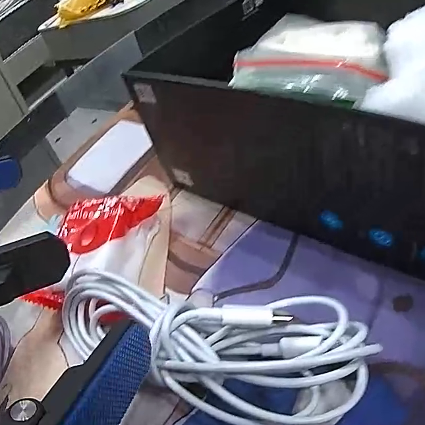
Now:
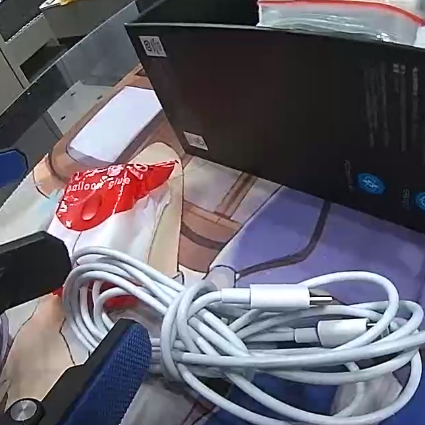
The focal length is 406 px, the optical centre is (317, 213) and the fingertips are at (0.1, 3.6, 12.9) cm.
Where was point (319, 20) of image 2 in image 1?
[284, 80]
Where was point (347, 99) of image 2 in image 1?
[307, 149]
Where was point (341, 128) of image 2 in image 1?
[303, 172]
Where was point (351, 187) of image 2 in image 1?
[315, 222]
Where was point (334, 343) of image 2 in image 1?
[293, 355]
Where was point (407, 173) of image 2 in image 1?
[361, 212]
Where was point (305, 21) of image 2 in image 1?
[272, 82]
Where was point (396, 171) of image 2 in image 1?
[351, 210]
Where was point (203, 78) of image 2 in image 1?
[187, 125]
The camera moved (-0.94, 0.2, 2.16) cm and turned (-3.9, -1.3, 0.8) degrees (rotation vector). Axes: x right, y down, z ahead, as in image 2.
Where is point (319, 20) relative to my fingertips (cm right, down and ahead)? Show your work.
Same point in image 1: (284, 80)
Lens distortion: too large to triangulate
Estimated depth ≈ 11.3 cm
Right of the camera ≈ 0.1 cm
Down from the camera ≈ -5.8 cm
From the fingertips = (right, down, depth) - fingertips = (0.1, -5.8, 11.3) - (0.1, 3.6, 12.9) = (0.0, -9.4, -1.6) cm
Is that point where the fingertips would close? no
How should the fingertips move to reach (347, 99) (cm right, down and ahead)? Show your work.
Same point in image 1: (307, 149)
Lens distortion: small
With the camera's turn undone = (307, 149) rotated by (3.9, 1.3, -0.8) degrees = (315, 120)
Parallax in x = 315 - 347 = -32 px
Pixels from centre = 315 - 317 = -2 px
Depth = (focal length × move right - pixels from centre × move ahead) / parallax = (406 × (-0.94) - (-2) × 2.16) / (-32) = (-381.64 - (-4.32)) / (-32) = -377.32 / (-32) = 11.8 cm
Right of the camera = (x - centre x) × depth / focal length = (347 - 317) × 11.8 / 406 = 0.9 cm
Down from the camera = (y - centre y) × depth / focal length = (99 - 213) × 11.8 / 406 = -3.3 cm
From the fingertips = (right, down, depth) - fingertips = (0.9, -3.3, 11.8) - (0.1, 3.6, 12.9) = (0.8, -6.9, -1.1) cm
Is that point where the fingertips would close? no
